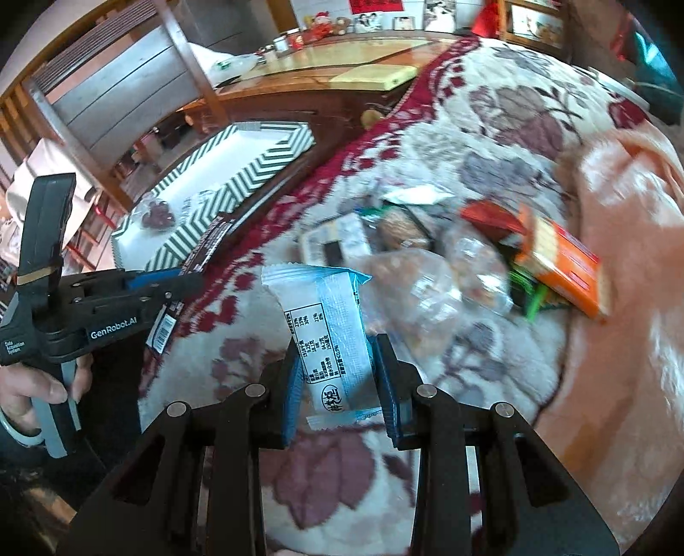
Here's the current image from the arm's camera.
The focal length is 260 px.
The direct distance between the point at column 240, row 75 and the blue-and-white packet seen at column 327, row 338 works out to 57.5 inches.
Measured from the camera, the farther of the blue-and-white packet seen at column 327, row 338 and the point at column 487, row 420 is the blue-and-white packet seen at column 327, row 338.
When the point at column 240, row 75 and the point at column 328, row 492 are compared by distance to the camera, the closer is the point at column 328, row 492.
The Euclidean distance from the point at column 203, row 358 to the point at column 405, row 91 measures 26.4 inches.
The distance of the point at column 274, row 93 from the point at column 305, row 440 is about 34.8 inches.
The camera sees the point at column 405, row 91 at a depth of 19.9 inches.
